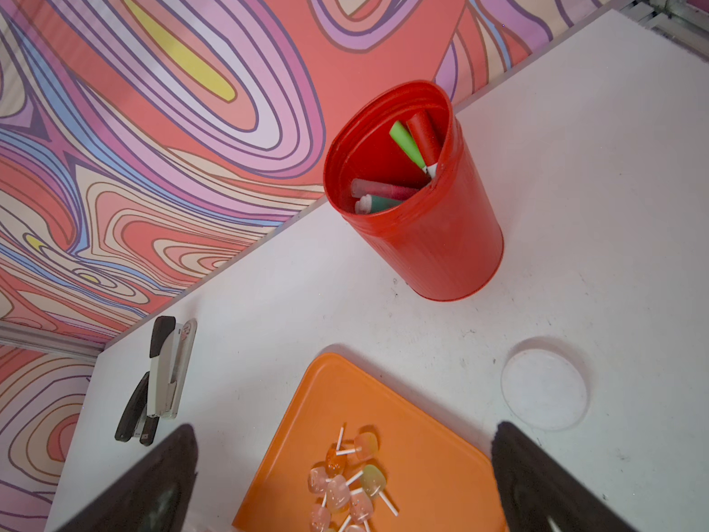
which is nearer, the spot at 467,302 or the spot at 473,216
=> spot at 473,216
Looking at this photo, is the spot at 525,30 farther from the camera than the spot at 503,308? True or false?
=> true
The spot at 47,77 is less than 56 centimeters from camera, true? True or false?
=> true
